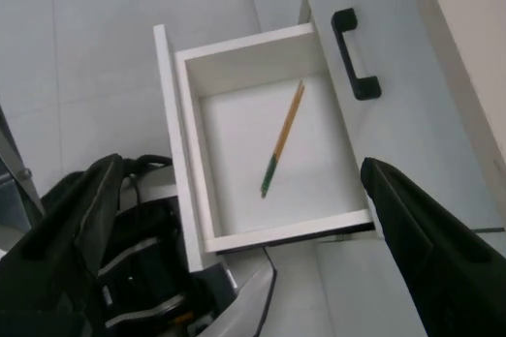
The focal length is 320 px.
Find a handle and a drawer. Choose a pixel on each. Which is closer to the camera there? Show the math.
Handle: pixel (364, 85), depth ≈ 30.5 cm
Drawer: pixel (229, 80), depth ≈ 59.3 cm
Comparison: 30.5 < 59.3
Closer: handle
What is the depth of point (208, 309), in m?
0.745
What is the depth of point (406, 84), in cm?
24.8
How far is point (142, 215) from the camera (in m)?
0.766
